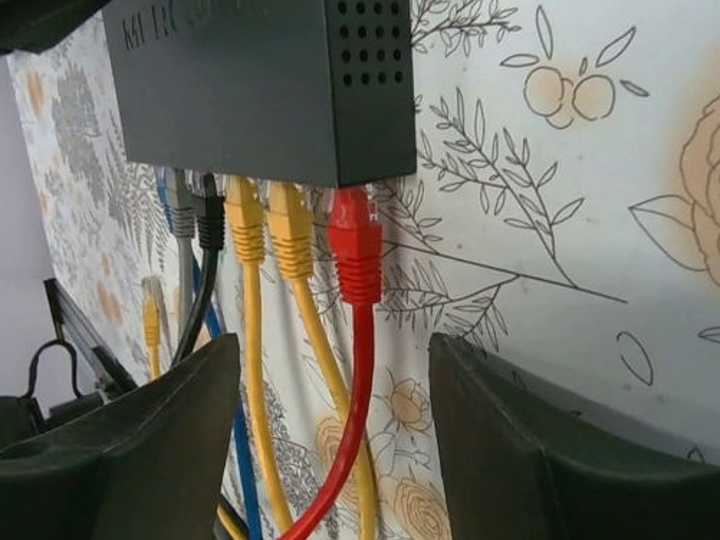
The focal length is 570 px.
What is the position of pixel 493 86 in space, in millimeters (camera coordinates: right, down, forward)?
(28, -39, 120)

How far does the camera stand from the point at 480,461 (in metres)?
0.097

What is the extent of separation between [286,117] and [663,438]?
0.352 feet

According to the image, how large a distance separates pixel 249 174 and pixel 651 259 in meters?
0.105

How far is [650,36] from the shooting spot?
0.094m

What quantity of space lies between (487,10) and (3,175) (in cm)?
70.7

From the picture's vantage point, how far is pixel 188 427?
9.9 cm

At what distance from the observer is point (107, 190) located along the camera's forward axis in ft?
1.274

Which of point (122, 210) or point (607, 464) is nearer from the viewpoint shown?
point (607, 464)

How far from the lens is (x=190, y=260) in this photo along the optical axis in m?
0.255

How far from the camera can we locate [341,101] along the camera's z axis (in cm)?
12.5

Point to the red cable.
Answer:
(360, 399)

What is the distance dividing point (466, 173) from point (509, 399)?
0.182ft

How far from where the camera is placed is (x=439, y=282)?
0.147m

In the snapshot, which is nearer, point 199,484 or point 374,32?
point 199,484

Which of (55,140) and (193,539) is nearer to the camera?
(193,539)

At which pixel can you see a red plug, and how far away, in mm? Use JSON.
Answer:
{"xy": [355, 247], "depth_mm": 144}

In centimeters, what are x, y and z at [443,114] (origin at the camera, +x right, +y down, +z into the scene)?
(1.9, -3.6, 13.2)

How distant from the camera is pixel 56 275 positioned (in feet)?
2.261
